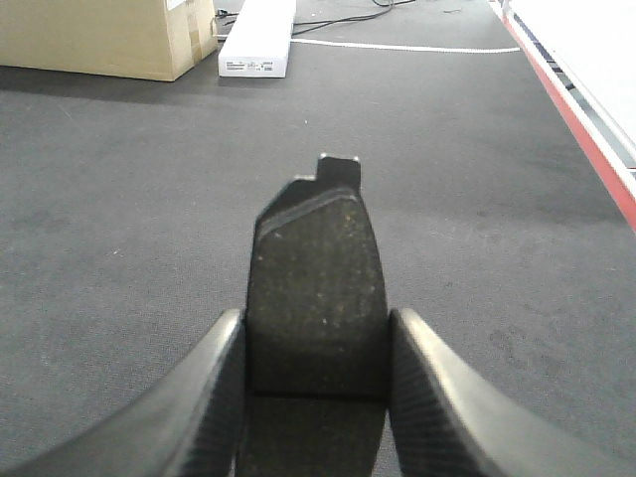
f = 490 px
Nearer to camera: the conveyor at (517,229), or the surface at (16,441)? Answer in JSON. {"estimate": "surface at (16,441)"}
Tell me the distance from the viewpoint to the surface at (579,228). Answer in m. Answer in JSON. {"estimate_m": 0.611}
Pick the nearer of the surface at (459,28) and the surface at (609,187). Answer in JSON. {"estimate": "surface at (609,187)"}
